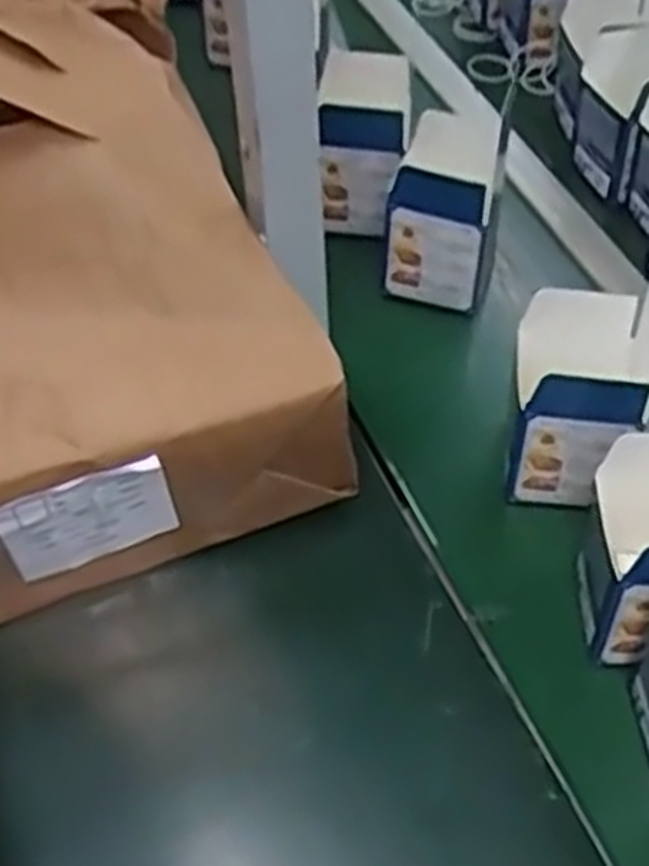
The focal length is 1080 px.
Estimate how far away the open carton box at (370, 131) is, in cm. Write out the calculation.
Edges: (364, 51), (364, 236)
Real size ~ 15.7 cm
Apparent size = 236 - 51 = 185 px
Distance from the camera = focal length * real size / apparent size = 1080 * 15.7 / 185 = 91.7 cm
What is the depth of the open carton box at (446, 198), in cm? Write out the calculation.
Edges: (454, 114), (430, 305)
Real size ~ 15.7 cm
Apparent size = sqrt((454 - 430)**2 + (305 - 114)**2) = 193 px
Distance from the camera = focal length * real size / apparent size = 1080 * 15.7 / 193 = 87.9 cm
